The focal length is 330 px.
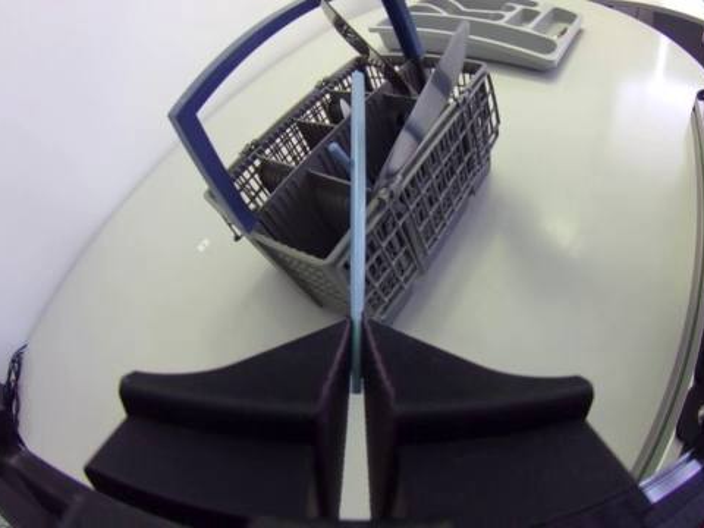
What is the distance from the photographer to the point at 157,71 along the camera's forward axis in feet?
1.763

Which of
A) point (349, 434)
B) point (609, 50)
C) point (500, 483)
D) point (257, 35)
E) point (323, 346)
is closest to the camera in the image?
point (500, 483)

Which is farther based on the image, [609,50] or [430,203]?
[609,50]

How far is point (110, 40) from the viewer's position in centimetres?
42.4

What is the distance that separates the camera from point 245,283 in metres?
0.348

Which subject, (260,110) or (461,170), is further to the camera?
(260,110)

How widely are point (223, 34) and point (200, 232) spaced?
52.6 centimetres

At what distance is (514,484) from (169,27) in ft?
2.703

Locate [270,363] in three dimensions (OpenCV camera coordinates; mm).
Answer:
(-16, 20, 63)

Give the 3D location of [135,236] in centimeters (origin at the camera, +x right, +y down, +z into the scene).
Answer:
(-38.5, -4.1, 50.1)

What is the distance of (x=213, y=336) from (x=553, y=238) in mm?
345

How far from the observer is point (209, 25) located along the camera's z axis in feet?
1.842

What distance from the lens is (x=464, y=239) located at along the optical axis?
286 millimetres

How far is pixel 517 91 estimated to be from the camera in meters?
0.370

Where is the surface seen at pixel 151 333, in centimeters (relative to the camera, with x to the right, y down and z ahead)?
(-25.2, 9.2, 36.0)

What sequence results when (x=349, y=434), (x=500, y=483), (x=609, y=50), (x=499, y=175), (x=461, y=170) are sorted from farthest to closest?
(x=609, y=50) > (x=499, y=175) > (x=461, y=170) > (x=349, y=434) > (x=500, y=483)

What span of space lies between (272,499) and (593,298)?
273mm

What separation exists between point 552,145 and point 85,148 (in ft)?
2.664

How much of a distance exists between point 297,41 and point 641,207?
2.833 ft

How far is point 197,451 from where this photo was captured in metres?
0.036

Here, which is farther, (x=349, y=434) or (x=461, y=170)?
(x=461, y=170)

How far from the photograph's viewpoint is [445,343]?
0.245 meters

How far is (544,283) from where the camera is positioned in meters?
0.238
